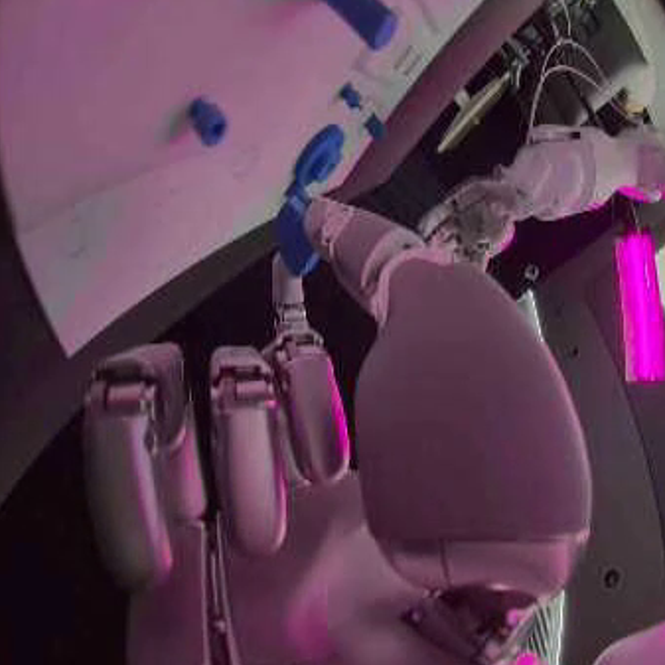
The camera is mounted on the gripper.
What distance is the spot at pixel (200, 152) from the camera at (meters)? 0.118
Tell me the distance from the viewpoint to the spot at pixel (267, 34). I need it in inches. 3.3
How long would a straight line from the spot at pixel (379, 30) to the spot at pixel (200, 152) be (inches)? 3.9
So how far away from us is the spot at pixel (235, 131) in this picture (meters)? 0.128
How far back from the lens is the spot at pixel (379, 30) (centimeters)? 7.7
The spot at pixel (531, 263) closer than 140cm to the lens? No.
